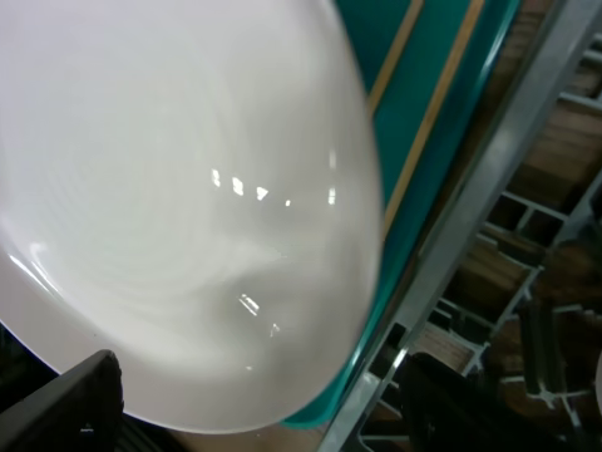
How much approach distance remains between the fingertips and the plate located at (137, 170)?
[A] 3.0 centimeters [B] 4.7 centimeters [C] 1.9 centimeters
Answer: B
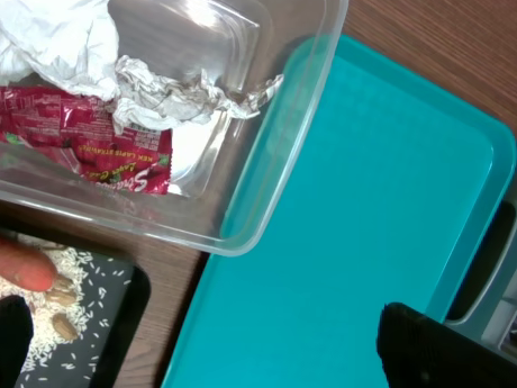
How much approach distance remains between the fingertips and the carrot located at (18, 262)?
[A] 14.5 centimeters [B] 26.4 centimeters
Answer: A
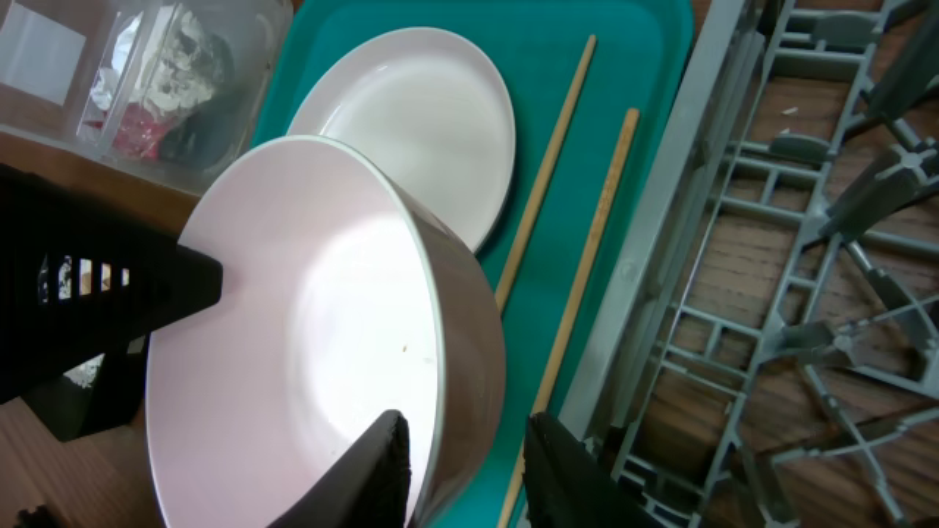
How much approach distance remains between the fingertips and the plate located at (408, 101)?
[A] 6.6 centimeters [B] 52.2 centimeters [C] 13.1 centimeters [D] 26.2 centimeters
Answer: D
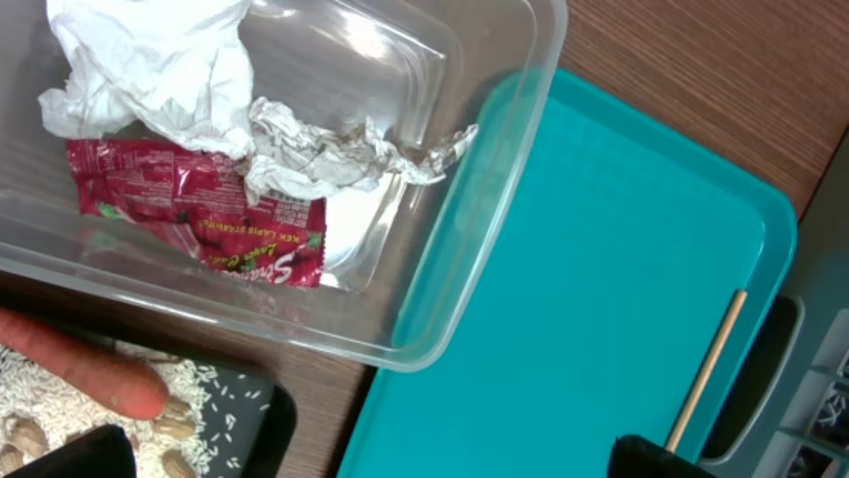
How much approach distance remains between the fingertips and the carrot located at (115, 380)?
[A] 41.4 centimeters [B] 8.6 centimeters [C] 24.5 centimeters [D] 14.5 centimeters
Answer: D
